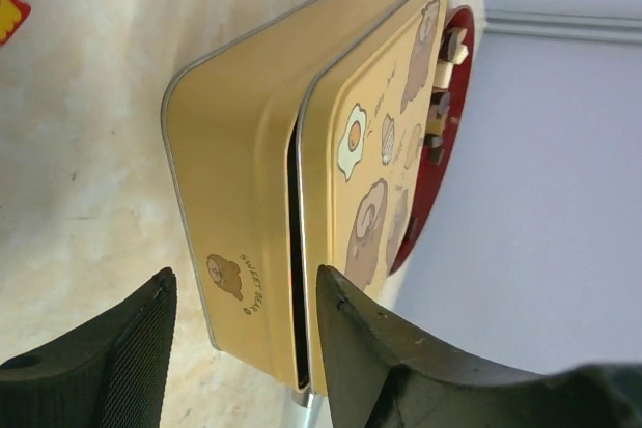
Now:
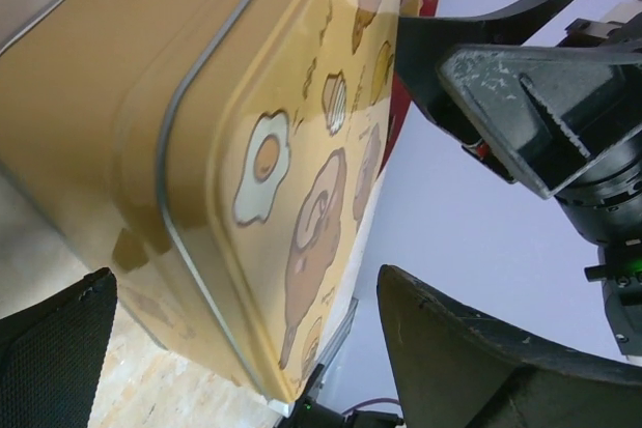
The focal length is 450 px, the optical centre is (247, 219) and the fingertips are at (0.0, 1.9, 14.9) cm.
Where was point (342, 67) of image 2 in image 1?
[394, 117]
